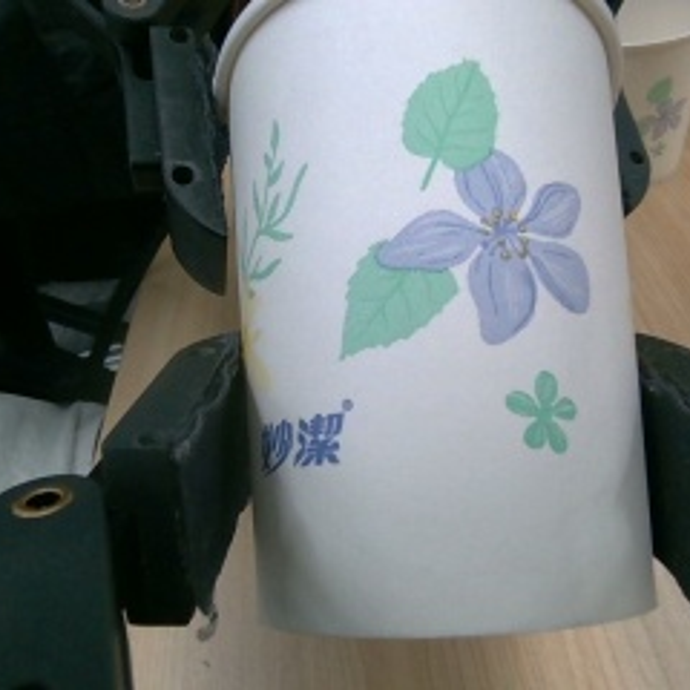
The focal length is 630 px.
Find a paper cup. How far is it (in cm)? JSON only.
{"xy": [449, 472], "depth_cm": 6.8}
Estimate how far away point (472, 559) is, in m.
0.07
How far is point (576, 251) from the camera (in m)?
0.08
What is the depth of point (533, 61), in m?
0.08
